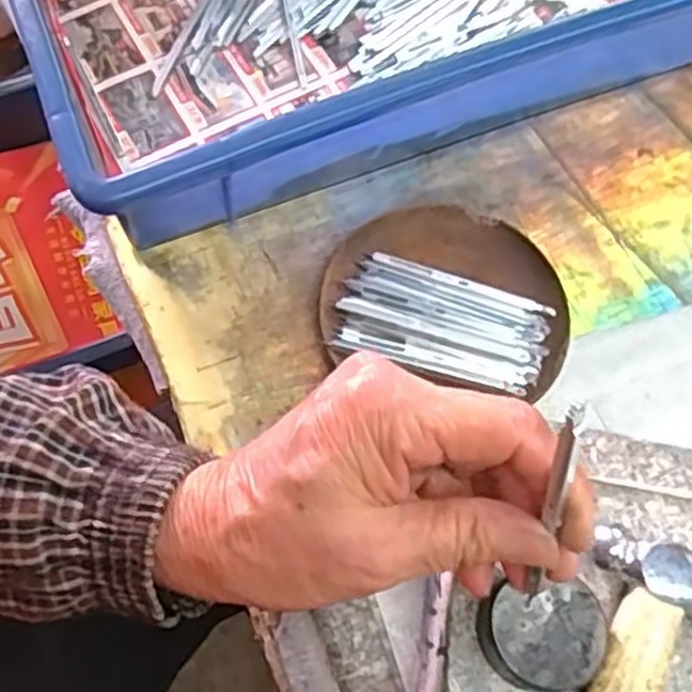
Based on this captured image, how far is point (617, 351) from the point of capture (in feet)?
1.282

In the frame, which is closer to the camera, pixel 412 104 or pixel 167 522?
pixel 167 522

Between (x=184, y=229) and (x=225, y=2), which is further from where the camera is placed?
(x=225, y=2)

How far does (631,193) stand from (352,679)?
28.3cm

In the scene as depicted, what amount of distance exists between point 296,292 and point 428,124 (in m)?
0.109

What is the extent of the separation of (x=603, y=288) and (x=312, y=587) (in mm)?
246

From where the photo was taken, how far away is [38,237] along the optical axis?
2.311 feet

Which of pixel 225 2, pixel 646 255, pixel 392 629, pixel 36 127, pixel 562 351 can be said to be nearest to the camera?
pixel 392 629

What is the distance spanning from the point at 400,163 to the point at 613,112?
0.417ft

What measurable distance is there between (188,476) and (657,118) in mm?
351

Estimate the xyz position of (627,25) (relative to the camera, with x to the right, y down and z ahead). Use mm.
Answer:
(136, -156, 387)

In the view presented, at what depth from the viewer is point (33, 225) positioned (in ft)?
2.316

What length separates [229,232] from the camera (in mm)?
409

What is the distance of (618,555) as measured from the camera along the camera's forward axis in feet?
0.926

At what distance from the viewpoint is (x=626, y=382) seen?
0.385 m

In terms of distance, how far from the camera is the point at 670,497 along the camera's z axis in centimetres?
30.5

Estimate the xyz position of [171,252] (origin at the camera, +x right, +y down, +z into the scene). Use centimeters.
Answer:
(-9.1, -4.9, 40.0)

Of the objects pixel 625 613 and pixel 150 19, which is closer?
pixel 625 613

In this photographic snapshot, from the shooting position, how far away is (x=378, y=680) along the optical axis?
0.325m

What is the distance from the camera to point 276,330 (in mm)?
388

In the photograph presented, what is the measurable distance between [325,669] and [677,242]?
27.1cm

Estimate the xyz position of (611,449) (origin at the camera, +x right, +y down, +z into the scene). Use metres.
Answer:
(0.100, 0.039, 0.311)

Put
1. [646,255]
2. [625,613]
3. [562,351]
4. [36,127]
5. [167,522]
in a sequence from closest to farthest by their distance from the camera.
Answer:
[167,522]
[625,613]
[562,351]
[646,255]
[36,127]
